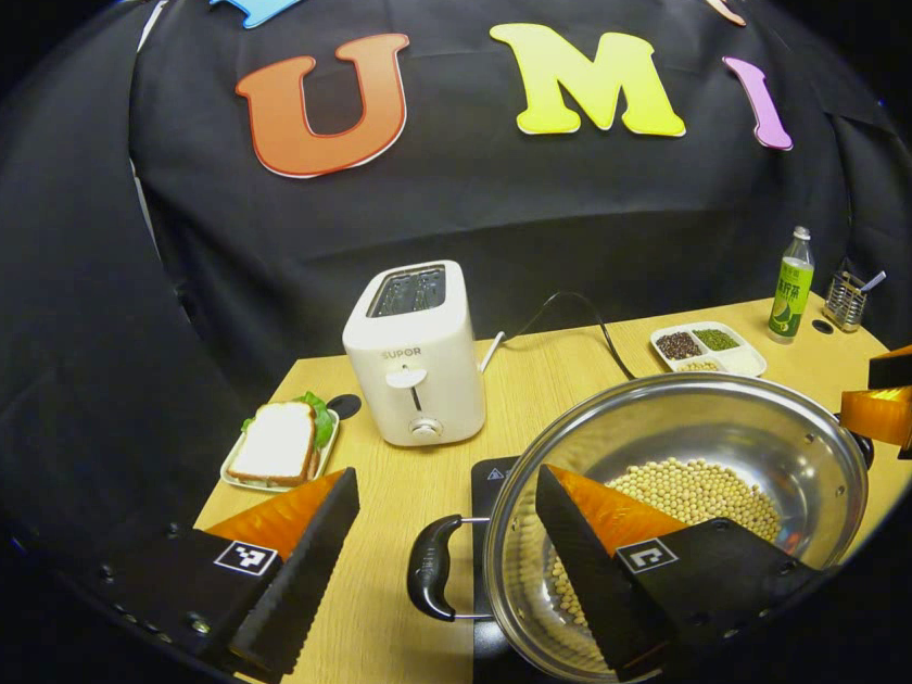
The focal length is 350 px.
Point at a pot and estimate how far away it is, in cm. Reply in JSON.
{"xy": [738, 422], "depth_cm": 20.6}
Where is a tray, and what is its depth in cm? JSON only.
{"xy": [738, 359], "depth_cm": 36.3}
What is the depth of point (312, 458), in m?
0.321
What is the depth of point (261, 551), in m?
0.066
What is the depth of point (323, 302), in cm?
58.1
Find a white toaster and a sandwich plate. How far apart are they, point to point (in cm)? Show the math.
White toaster: pixel (409, 343), depth ≈ 28.9 cm
Sandwich plate: pixel (251, 484), depth ≈ 29.4 cm
Difference across the image ≈ 25.4 cm
Depth difference = 29.4 - 28.9 = 0.5 cm
Distance = √(difference across the image² + depth difference²) = √(25.4² + 0.5²) = 25.4 cm
